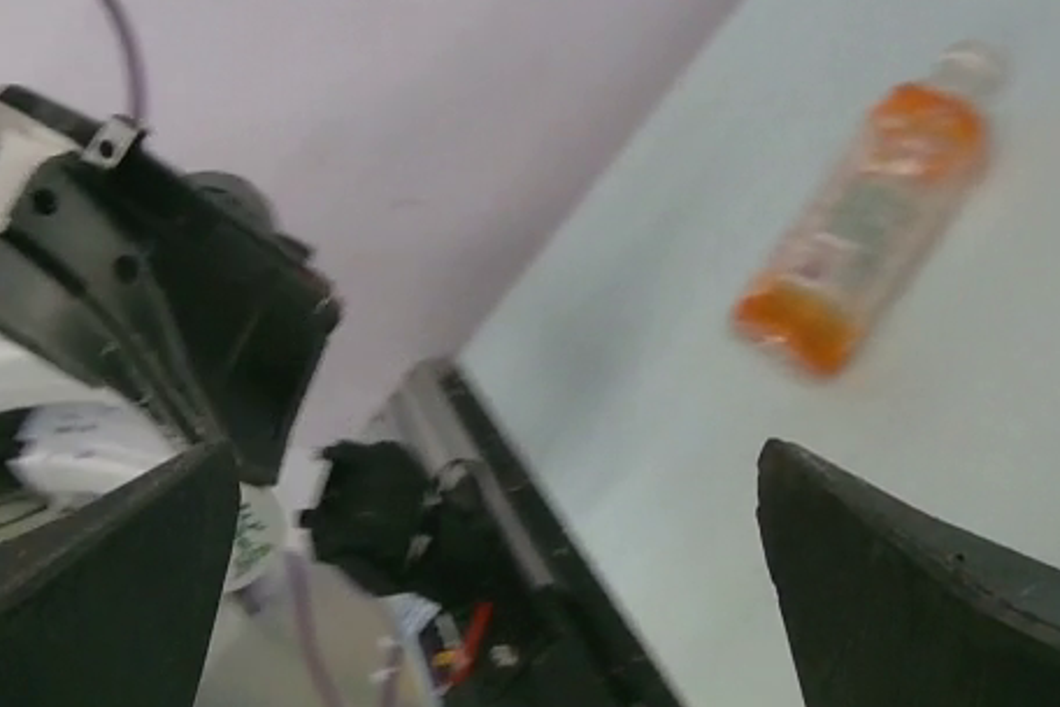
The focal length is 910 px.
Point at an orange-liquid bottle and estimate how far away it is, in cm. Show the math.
Position in the image: (865, 203)
Opposite edges: (779, 357), (991, 51)
Size in the image = √((991 − 779)² + (357 − 51)²) = 372 px
True size ≈ 21.8 cm
Distance = focal length × true size / size in the image = 910 × 21.8 / 372 = 53.3 cm
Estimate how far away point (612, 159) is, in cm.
85.9
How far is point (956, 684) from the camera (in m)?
0.081
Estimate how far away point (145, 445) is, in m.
0.580
